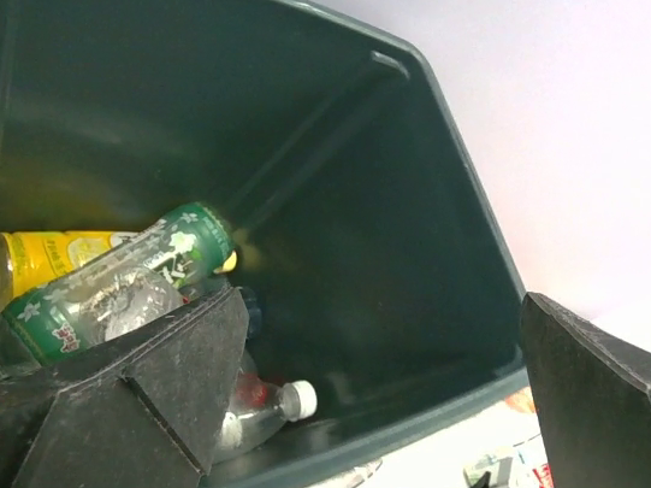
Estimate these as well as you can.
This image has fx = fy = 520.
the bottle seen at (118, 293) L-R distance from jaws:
20.3 centimeters left.
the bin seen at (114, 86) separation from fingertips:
27.8 centimeters.
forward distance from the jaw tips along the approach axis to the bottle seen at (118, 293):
12.9 centimeters.
